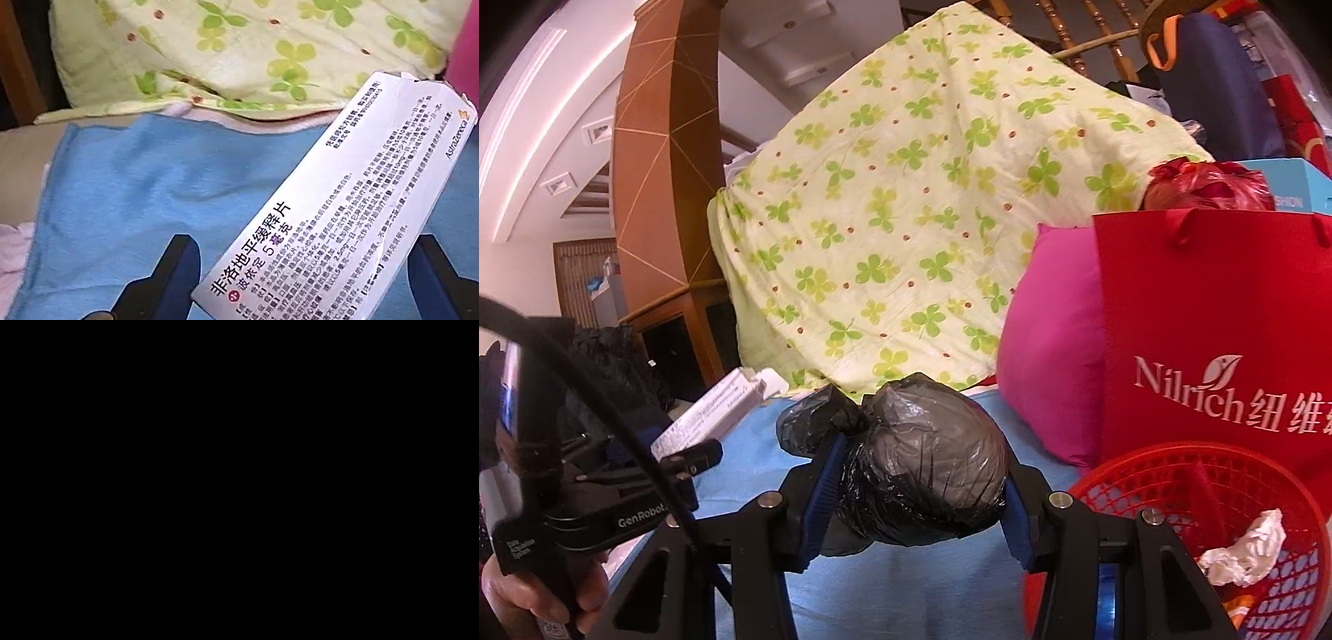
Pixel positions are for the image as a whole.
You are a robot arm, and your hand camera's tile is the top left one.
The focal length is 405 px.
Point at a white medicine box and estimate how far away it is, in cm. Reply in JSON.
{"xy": [334, 233], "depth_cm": 10.8}
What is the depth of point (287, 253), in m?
0.107
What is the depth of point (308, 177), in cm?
12.0
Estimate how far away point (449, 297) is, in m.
0.083
